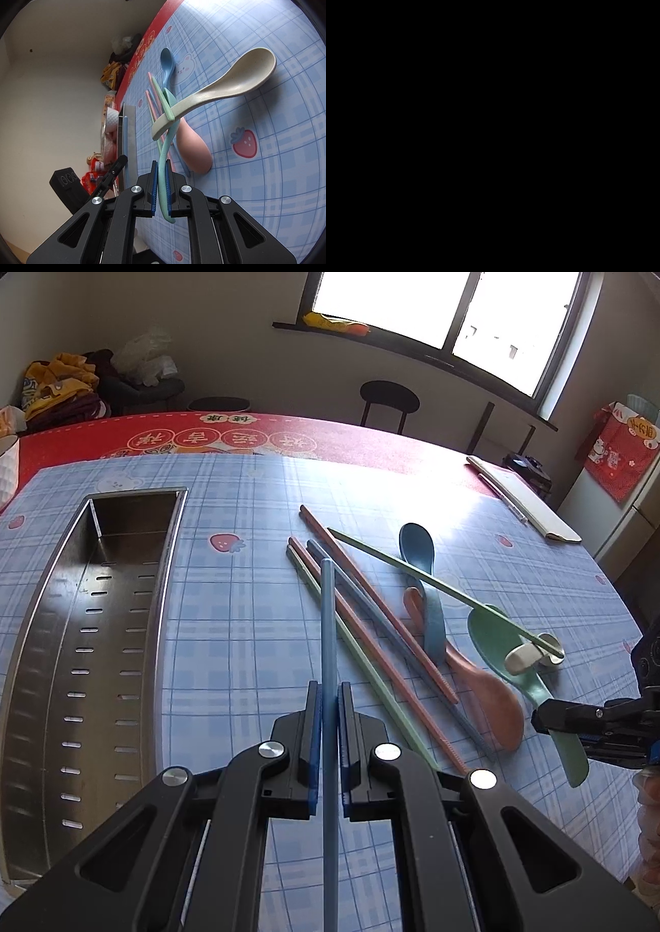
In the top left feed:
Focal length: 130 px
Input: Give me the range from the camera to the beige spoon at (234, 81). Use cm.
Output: ~8.6 centimetres.
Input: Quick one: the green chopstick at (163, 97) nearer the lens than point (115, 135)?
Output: Yes.
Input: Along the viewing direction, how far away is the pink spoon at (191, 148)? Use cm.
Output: ~12.8 centimetres.
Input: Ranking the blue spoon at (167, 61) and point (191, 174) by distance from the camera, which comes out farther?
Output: The blue spoon at (167, 61).
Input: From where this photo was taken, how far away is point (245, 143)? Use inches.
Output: ~3.5 inches.
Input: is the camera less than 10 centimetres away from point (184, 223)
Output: No.
